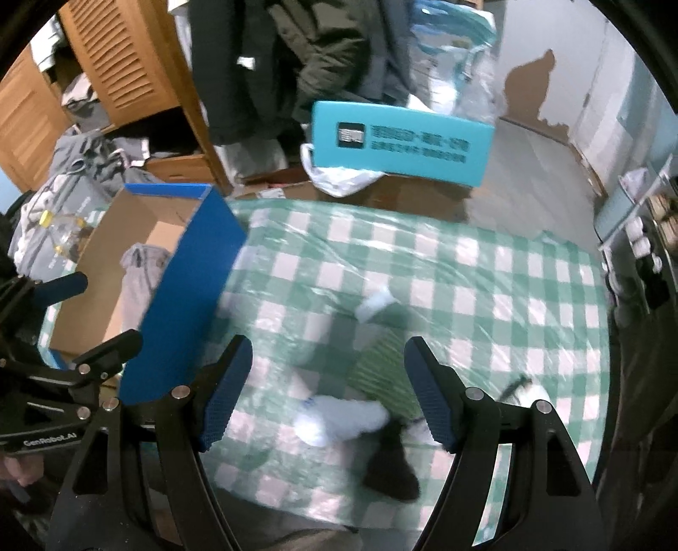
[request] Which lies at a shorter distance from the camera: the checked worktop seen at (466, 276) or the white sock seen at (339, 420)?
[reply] white sock
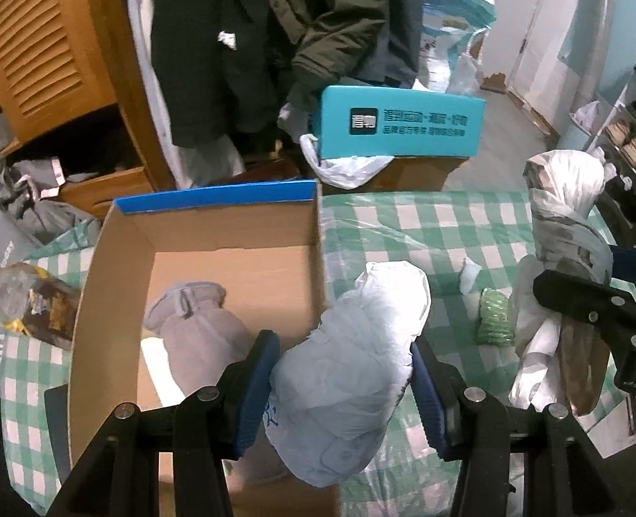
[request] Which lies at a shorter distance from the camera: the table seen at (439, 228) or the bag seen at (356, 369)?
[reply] bag
